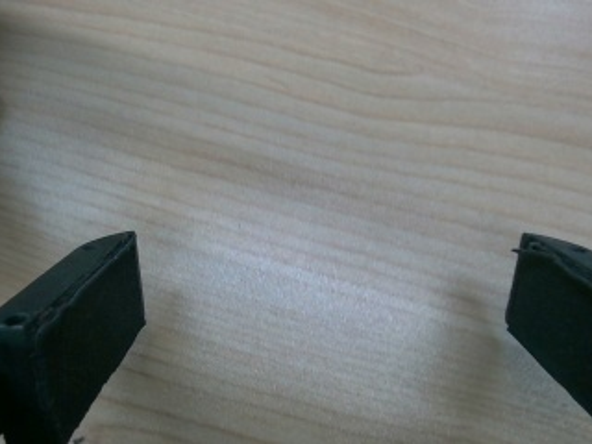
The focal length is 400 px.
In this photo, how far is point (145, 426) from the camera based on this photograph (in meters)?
0.10

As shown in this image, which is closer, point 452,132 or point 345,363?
point 345,363

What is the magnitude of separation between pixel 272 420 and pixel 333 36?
12.4 centimetres

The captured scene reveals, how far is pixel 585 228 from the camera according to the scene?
116 millimetres

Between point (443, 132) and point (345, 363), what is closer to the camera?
point (345, 363)

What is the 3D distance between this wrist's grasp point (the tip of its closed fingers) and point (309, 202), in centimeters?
1.4

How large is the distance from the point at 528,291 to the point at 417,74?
83 millimetres

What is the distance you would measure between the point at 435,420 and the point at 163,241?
0.278 ft

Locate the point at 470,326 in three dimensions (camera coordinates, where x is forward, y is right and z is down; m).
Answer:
(0.106, 0.046, 0.027)

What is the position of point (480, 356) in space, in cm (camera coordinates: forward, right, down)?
(10.3, 4.7, 3.4)

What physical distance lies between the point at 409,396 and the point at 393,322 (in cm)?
1.8

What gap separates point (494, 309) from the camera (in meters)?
0.11

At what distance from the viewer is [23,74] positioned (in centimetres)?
13.5

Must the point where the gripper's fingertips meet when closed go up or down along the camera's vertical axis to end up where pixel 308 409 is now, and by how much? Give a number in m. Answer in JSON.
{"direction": "down", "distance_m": 0.040}

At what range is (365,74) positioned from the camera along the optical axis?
0.14 metres

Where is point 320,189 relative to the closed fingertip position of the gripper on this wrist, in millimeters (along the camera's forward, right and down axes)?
(7, 1, -16)

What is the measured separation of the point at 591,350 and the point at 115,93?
0.466 feet

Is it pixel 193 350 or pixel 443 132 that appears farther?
pixel 443 132

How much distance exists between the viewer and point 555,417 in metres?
0.10

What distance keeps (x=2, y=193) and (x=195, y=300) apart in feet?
0.23

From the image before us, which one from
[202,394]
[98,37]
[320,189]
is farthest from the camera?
[98,37]

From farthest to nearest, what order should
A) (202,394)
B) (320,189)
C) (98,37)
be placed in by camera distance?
(98,37) → (320,189) → (202,394)

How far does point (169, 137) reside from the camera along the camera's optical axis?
0.413ft

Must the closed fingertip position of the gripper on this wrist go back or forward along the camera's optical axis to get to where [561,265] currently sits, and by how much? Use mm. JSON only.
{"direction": "back", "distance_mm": 40}

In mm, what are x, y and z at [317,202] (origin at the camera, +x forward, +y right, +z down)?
(118, 6, -6)

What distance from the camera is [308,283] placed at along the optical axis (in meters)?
0.11

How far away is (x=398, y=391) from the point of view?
100 mm
